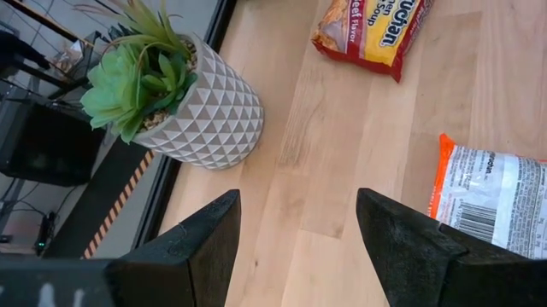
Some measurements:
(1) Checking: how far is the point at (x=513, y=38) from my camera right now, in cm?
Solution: About 25.0cm from the camera.
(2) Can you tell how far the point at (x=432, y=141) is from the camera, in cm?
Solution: Its depth is about 25.6cm.
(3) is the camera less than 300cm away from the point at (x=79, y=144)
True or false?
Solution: true
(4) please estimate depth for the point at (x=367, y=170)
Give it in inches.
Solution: 10.9in, roughly.
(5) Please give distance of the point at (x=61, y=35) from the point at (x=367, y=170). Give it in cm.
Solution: That's roughly 322.1cm.
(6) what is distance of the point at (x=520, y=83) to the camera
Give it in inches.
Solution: Estimated at 9.3in.
